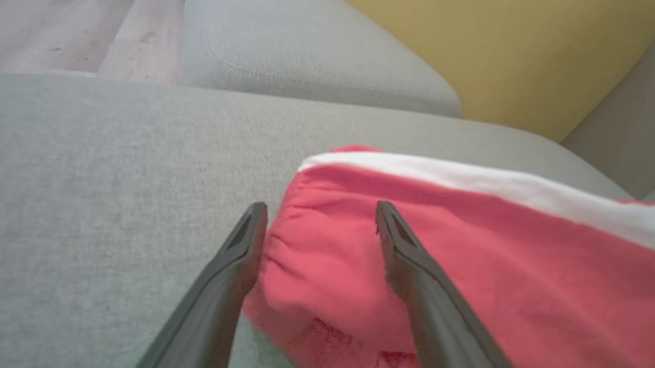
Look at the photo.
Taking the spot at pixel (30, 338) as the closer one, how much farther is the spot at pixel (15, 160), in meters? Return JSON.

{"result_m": 0.046}

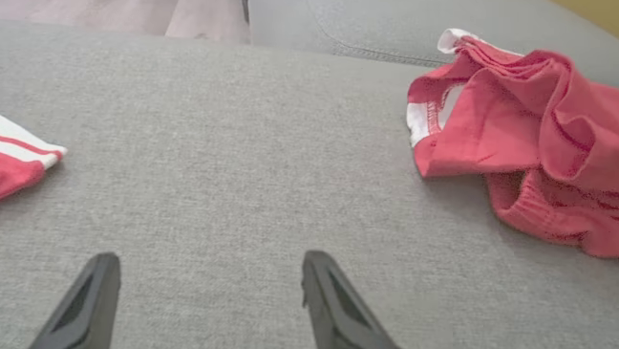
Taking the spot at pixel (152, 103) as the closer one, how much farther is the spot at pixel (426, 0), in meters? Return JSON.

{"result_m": 0.486}

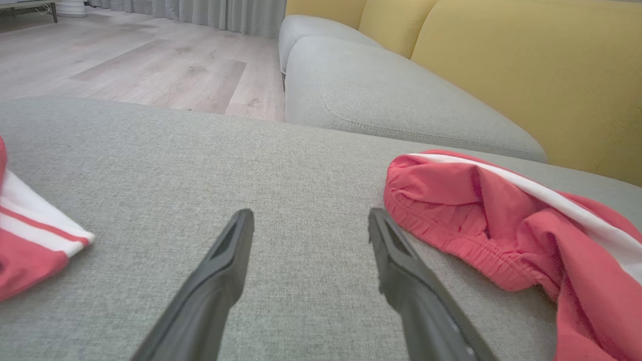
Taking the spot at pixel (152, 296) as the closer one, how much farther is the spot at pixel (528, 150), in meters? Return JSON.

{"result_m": 0.514}

